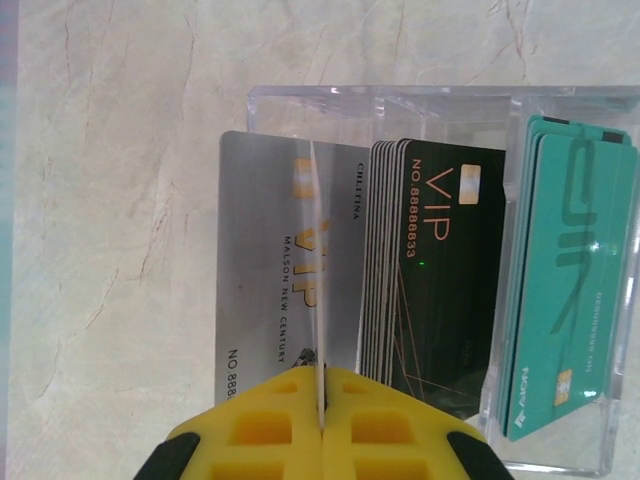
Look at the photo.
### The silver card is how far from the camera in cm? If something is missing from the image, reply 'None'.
Depth: 11 cm.

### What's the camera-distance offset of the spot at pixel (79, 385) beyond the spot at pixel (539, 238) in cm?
It's 12 cm farther away.

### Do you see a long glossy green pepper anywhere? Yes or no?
No.

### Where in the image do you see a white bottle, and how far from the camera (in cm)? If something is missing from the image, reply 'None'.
None

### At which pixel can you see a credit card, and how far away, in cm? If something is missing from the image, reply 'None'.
(317, 260), 11 cm

